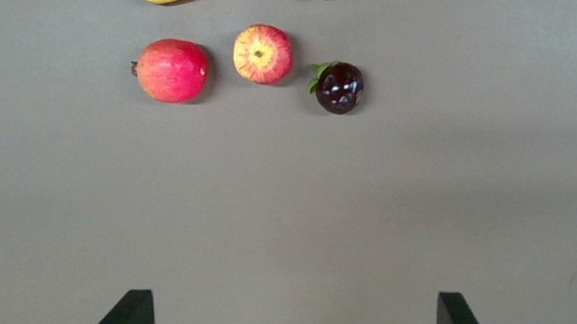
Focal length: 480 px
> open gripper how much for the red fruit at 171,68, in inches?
3.4
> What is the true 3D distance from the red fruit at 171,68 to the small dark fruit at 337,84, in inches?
7.4
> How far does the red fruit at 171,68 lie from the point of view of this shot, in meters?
0.536
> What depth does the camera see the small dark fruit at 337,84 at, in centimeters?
55.6
